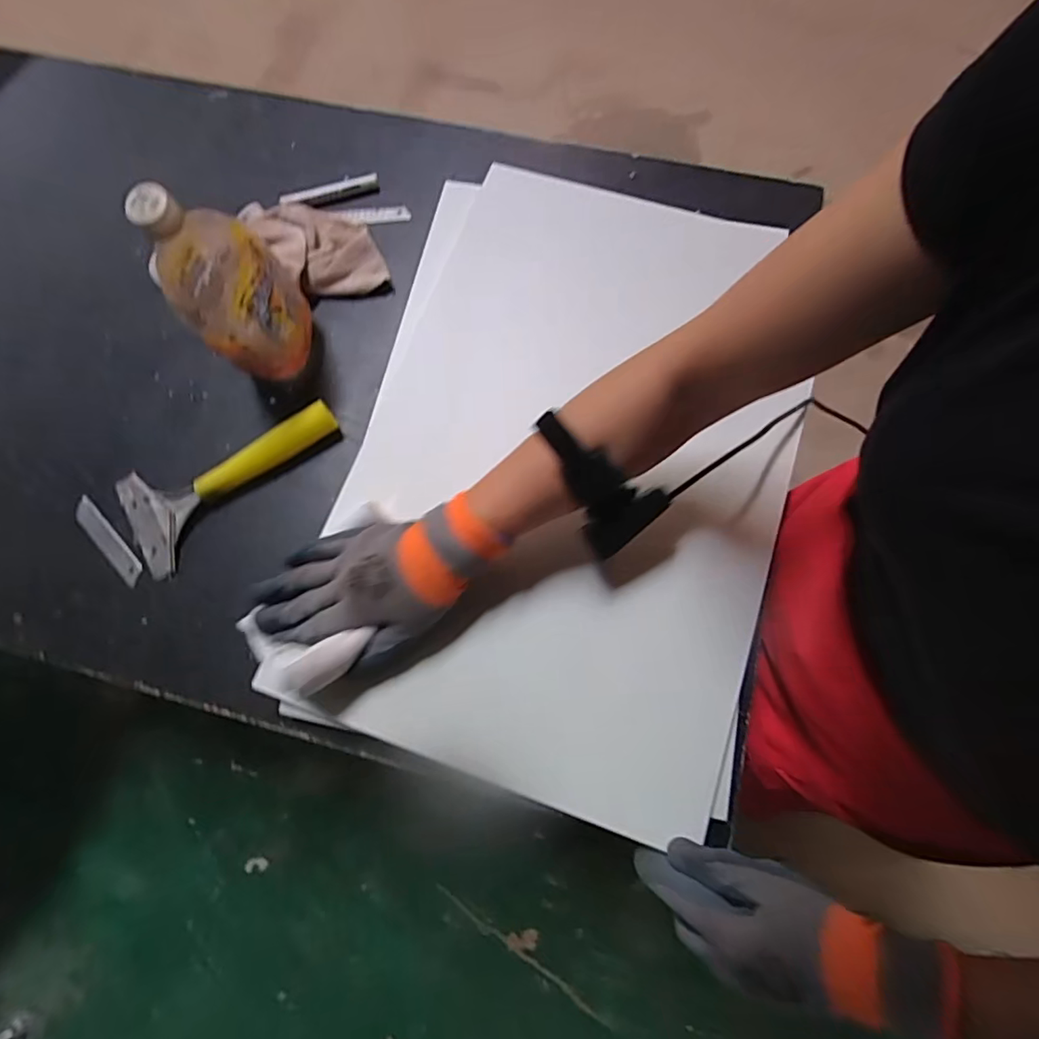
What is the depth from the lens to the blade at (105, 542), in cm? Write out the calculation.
Opposite edges: (77, 504), (139, 579)
True size across the line of sight ≈ 9.1 cm
Size in the image = √((139 - 77)² + (579 - 504)²) = 97 px
Focal length ≈ 530 px
Distance from the camera = focal length × true size / size in the image = 530 × 9.1 / 97 = 49.7 cm
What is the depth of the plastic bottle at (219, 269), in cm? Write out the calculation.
Opposite edges: (130, 189), (306, 367)
True size across the line of sight ≈ 21.1 cm
Size in the image = √((306 - 130)² + (367 - 189)²) = 250 px
Distance from the camera = focal length × true size / size in the image = 530 × 21.1 / 250 = 44.7 cm
